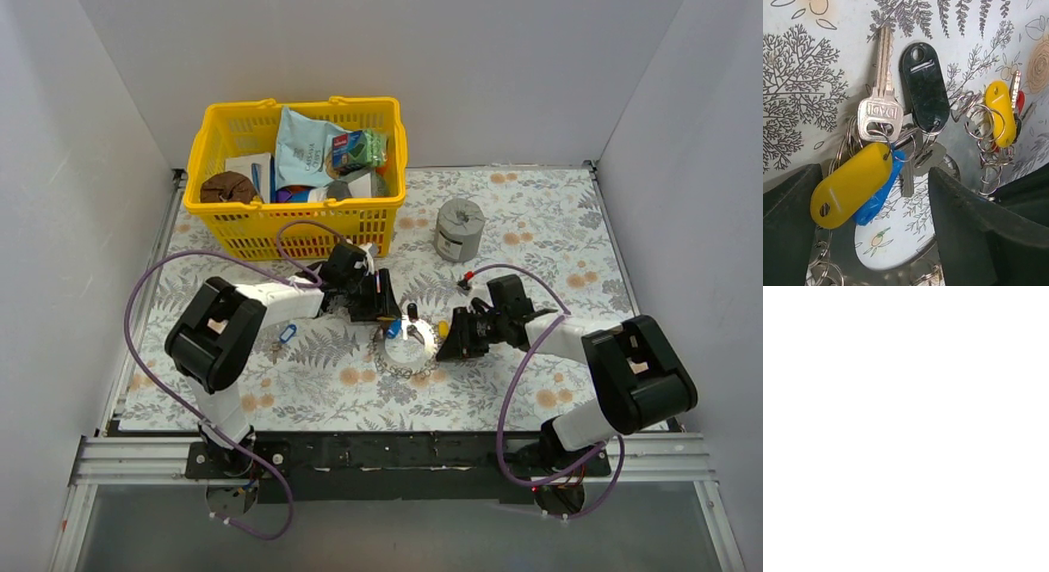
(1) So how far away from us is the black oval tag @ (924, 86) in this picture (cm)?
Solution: 16.4 cm, roughly.
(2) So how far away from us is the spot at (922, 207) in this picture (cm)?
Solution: 21.5 cm, roughly.
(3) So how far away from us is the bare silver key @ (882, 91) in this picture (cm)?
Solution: 14.7 cm, roughly.
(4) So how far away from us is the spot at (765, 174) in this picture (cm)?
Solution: 13.2 cm, roughly.
